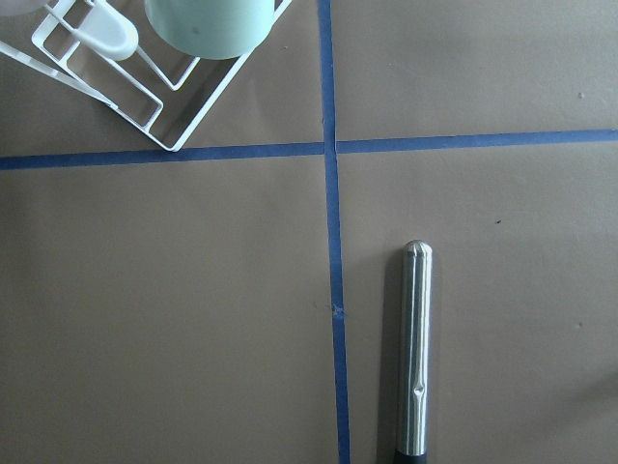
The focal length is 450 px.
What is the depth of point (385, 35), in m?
0.350
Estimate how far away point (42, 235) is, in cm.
35.1
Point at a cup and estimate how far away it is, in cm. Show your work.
Position in the image: (213, 29)
Edges: (154, 29), (269, 29)
Span in the image = 269 − 154 = 115 px
Physical span ≈ 6.5 cm
Distance from the camera = focal length × physical span ÷ span in the image = 450 × 6.5 ÷ 115 = 25.4 cm
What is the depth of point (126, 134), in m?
0.347
